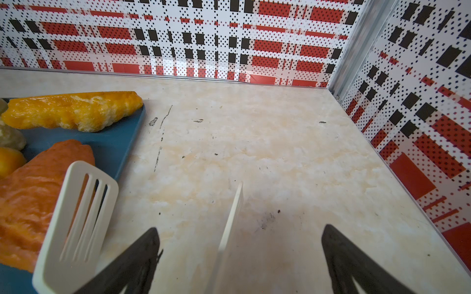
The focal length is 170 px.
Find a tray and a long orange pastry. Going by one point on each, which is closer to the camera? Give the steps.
Tray: at (110, 142), depth ~ 23.6 cm
Long orange pastry: at (82, 111), depth ~ 20.8 cm
Depths: 20.8 < 23.6
Answer: long orange pastry
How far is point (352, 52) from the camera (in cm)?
38.7
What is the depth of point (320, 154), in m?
0.261
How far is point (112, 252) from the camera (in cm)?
15.5
